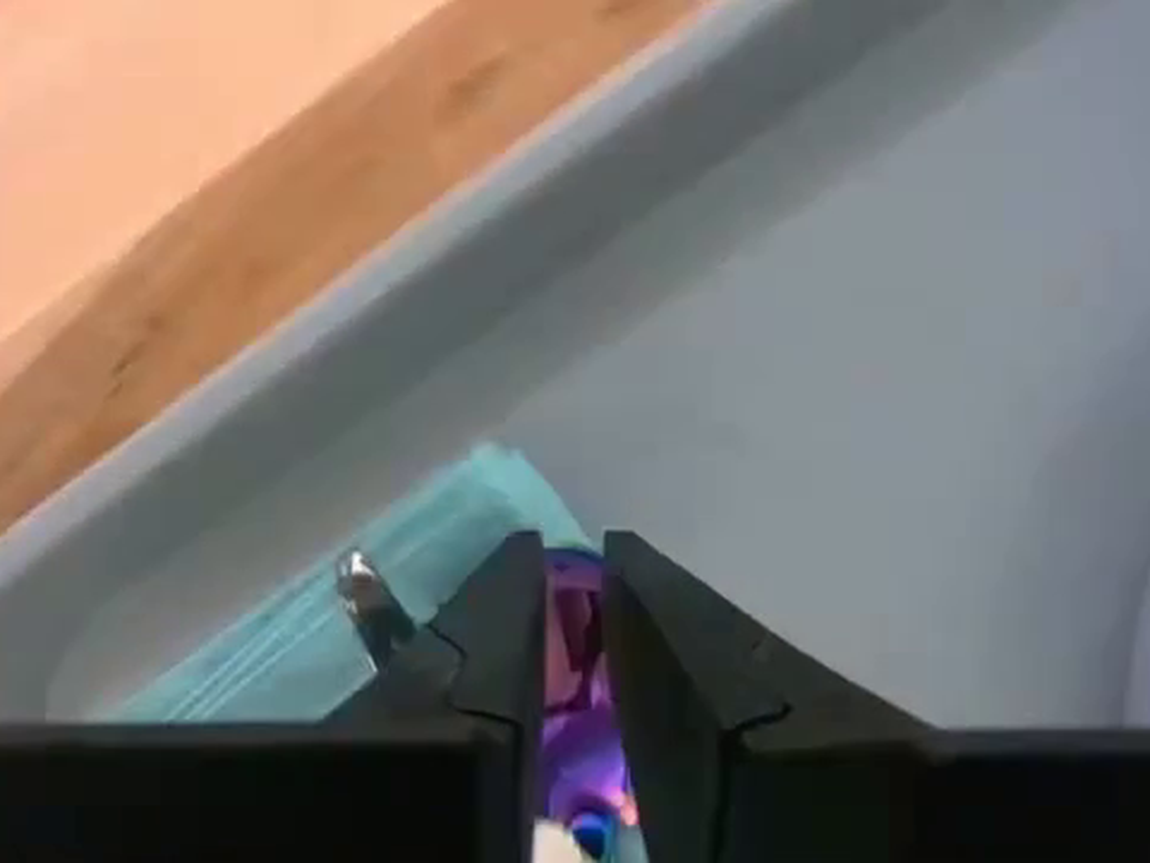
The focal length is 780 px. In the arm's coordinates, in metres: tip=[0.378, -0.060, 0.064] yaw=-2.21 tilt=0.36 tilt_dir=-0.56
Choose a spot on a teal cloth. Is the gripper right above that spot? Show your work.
Teal cloth: pixel (279, 667)
Where the gripper would land: (568, 529)
Offset right in the image: about -0.064 m
Offset up in the image: about -0.030 m
Image right, in the arm's axes = (cos(yaw), sin(yaw)) = (cos(-2.21), sin(-2.21)) = (-0.597, -0.803)
Image up, in the arm's axes = (-sin(yaw), cos(yaw)) = (0.803, -0.597)
Move = offset right * image right + offset up * image up = -0.064 * (-0.597, -0.803) + (-0.030) * (0.803, -0.597) = (0.014, 0.069) m
Target = tip + move = (0.378, -0.060) + (0.014, 0.069) = (0.392, 0.009) m
Length of the move = sqrt(0.014^2 + 0.069^2) = 0.070 m
Lined up (within 0.02 m)? 0.070 >= 0.02, so no
